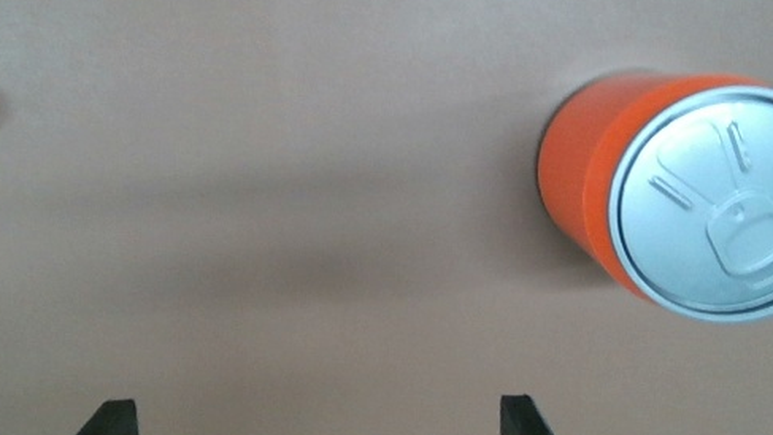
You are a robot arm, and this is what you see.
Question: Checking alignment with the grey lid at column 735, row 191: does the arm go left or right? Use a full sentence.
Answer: The grey lid at column 735, row 191 lies to the gripper's right.

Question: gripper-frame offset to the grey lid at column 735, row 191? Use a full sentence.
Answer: It's 269 millimetres right, 24 millimetres up and 254 millimetres forward.

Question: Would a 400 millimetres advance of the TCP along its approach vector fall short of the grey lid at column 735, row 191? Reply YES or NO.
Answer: NO

